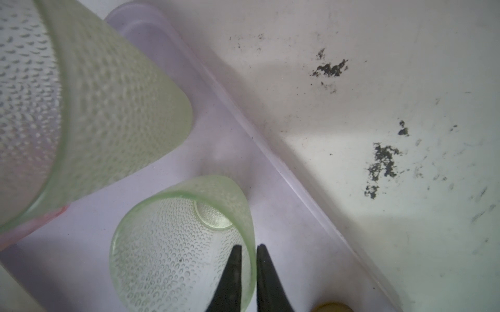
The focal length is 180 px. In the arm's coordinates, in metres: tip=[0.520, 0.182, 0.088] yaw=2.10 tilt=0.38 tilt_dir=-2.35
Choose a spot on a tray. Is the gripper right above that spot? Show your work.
Tray: pixel (58, 260)
Spot straight below the gripper: (254, 204)
Error right in the image: about -0.197 m
Error up in the image: about -0.058 m
Image right, in the arm's axes = (cos(yaw), sin(yaw)) = (cos(2.10), sin(2.10)) = (-0.505, 0.863)
Image up, in the arm's axes = (-sin(yaw), cos(yaw)) = (-0.863, -0.505)
Move = error right * image right + error up * image up = -0.197 * (-0.505, 0.863) + (-0.058) * (-0.863, -0.505) = (0.150, -0.141) m
New position = tip + move = (0.520, 0.182) + (0.150, -0.141) = (0.670, 0.041) m
Distance to move = sqrt(0.150^2 + (-0.141)^2) = 0.206 m
Lined up (within 0.02 m)? 0.206 >= 0.02, so no
